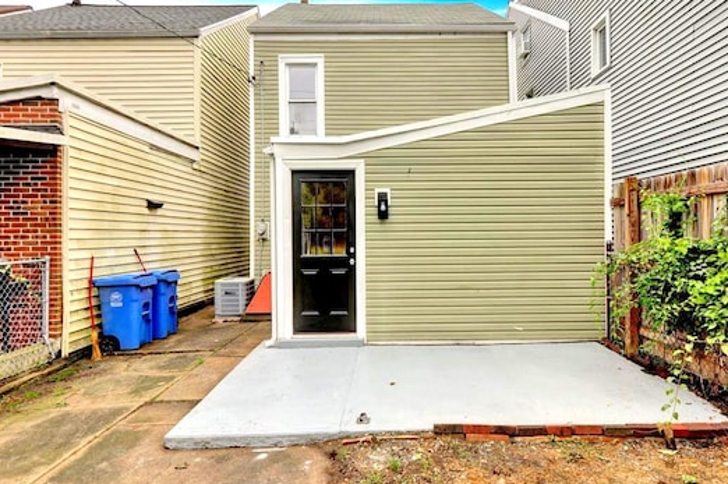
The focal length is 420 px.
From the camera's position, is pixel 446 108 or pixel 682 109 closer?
pixel 682 109

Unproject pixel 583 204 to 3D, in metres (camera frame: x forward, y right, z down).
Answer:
(4.95, 2.72, -0.47)

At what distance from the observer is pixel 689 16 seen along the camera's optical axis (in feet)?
18.8

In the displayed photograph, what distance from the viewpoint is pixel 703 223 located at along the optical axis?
342 centimetres

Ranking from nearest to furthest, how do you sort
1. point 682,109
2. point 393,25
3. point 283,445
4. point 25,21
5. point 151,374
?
point 283,445, point 151,374, point 682,109, point 393,25, point 25,21

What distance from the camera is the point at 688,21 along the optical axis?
5.77 m

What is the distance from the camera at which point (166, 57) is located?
923 cm

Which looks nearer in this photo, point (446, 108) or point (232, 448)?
point (232, 448)

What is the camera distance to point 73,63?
9.57 m

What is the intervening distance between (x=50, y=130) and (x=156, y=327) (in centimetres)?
286

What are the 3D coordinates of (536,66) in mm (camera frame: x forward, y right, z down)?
(11128, 4779, -4859)

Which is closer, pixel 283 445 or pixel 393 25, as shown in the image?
pixel 283 445

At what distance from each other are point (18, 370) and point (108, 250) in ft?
6.17

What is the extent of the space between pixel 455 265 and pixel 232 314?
4.48m

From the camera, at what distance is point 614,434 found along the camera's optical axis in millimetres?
2824

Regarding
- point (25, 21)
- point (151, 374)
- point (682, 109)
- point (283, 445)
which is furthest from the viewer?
point (25, 21)

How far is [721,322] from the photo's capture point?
2.77 meters

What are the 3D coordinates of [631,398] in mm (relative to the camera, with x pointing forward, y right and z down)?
(3316, 2217, 1292)

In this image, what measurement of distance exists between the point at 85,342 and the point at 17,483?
3063 millimetres

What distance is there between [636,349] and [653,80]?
15.9 feet

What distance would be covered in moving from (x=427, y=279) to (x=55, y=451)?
369 cm

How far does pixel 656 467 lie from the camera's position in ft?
8.09

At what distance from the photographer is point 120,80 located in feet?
30.9
